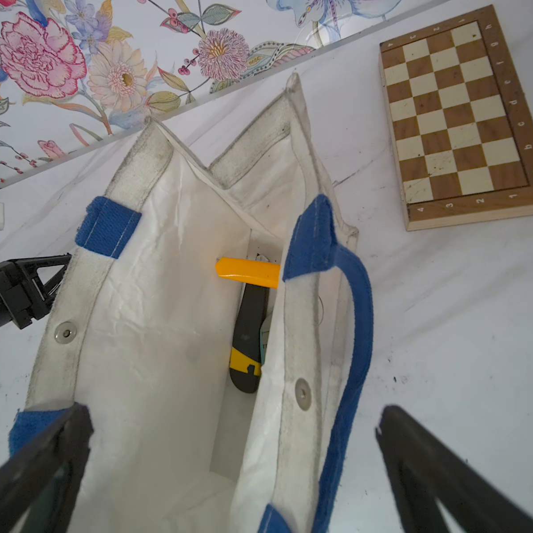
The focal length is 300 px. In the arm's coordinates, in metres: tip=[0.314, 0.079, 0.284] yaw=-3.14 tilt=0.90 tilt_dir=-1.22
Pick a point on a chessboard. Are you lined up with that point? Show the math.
Chessboard: pixel (469, 154)
Where the gripper would land if lowered vertically: (287, 407)
Offset right in the image ≈ 0.167 m
Offset up in the image ≈ 0.221 m
Image right, in the arm's axes = (cos(yaw), sin(yaw)) = (cos(-3.14), sin(-3.14)) = (-1.000, -0.002)
Image up, in the arm's axes = (-sin(yaw), cos(yaw)) = (0.002, -1.000)
Move = offset right · image right + offset up · image up = 0.167 · (-1.000, -0.002) + 0.221 · (0.002, -1.000) = (-0.167, -0.221) m
Target = tip + move = (0.314, 0.079) + (-0.167, -0.221) = (0.147, -0.142) m
Distance to move = √((-0.167)² + (-0.221)²) = 0.277 m
Lined up (within 0.02 m)? 0.277 ≥ 0.02, so no
